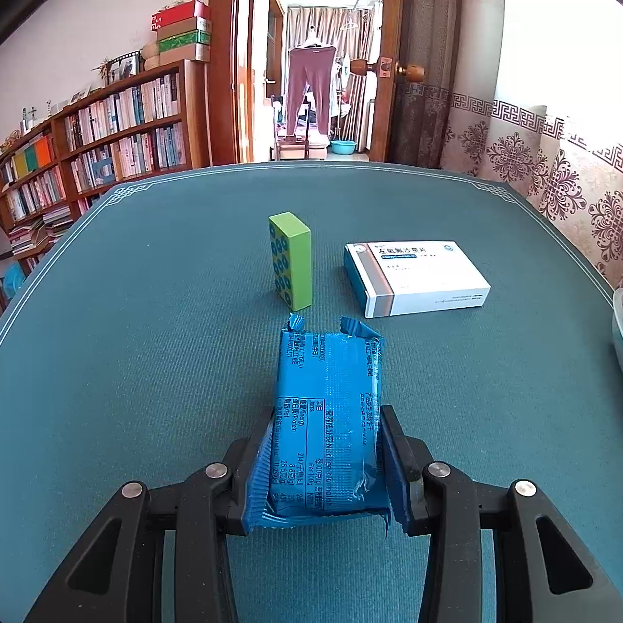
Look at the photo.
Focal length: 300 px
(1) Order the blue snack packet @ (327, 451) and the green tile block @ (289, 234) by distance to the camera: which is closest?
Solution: Pretty sure it's the blue snack packet.
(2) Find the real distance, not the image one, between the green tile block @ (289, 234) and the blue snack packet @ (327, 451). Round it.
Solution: 4 in
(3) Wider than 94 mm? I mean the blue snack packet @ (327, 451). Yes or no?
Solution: No
